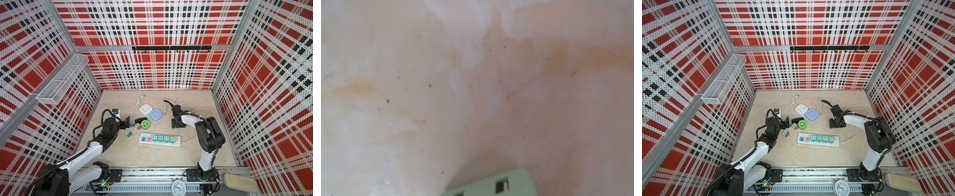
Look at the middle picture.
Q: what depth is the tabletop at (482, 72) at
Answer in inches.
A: Close to 3.5 in.
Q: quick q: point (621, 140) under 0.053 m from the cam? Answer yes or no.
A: no
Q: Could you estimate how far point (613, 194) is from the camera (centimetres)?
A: Around 8.6 cm.
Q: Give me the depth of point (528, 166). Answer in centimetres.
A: 8.9 cm from the camera.
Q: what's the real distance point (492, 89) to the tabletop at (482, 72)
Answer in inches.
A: I'd say 0.3 in.
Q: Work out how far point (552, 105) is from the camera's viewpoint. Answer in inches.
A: It's about 3.4 in away.
